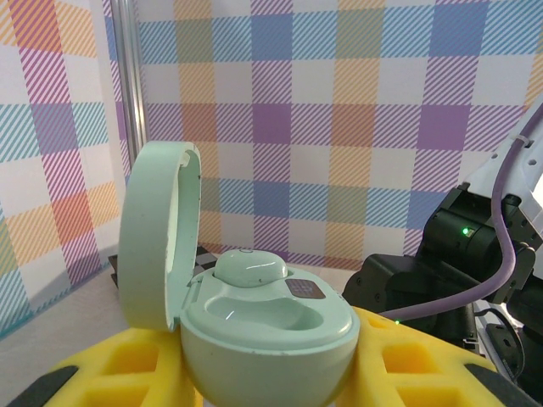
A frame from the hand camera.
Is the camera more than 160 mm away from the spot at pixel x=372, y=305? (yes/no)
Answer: yes
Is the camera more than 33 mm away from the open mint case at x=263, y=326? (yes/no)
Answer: yes
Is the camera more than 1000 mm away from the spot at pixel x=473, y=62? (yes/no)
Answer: no
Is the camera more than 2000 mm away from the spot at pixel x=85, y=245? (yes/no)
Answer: no
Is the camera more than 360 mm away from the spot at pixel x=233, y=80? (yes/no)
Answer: yes
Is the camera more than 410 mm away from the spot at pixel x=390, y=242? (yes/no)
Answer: yes
